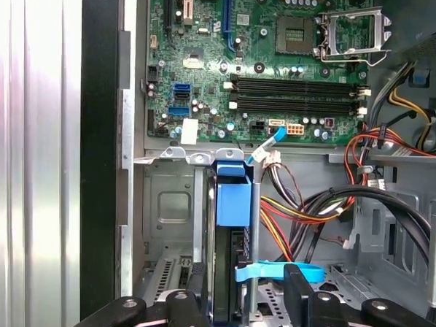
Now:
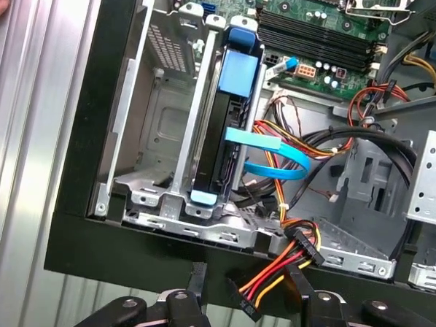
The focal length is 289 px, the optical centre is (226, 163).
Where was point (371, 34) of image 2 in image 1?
[351, 76]
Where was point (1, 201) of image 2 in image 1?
[17, 321]
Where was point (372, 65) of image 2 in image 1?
[360, 110]
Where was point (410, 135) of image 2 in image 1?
[413, 190]
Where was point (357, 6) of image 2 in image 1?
[332, 53]
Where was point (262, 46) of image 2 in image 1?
[251, 165]
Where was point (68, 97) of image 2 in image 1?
[62, 203]
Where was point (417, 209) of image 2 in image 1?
out of view
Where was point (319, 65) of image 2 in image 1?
[306, 120]
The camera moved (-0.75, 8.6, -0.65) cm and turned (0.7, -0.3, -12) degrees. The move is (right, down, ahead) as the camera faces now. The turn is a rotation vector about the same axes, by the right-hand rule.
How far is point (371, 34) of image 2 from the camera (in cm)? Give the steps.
Same point in image 1: (351, 76)
Lens distortion: small
Without the rotation = (351, 76) rotated by (-0.7, 0.3, 12) degrees = (367, 108)
Shift in y = 108 − 34 = 74 px
Pixels from centre = 108 − 163 = -55 px
Depth = (focal length × move down − pixels from centre × move ahead) ÷ shift = (289 × 8.6 − (-55) × (-0.65)) ÷ 74 = (2485.4 − 35.75) ÷ 74 = 2449.65 ÷ 74 = 33.1 cm
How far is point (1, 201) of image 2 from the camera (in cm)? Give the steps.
Same point in image 1: (17, 321)
Lens distortion: small
Without the rotation = (17, 321) rotated by (-0.7, 0.3, 12) degrees = (-11, 278)
Shift in y = 278 − 201 = 77 px
Pixels from centre = 278 − 163 = 115 px
Depth = (focal length × move down − pixels from centre × move ahead) ÷ shift = (289 × 8.6 − 115 × (-0.65)) ÷ 77 = (2485.4 − (-74.75)) ÷ 77 = 2560.15 ÷ 77 = 33.2 cm
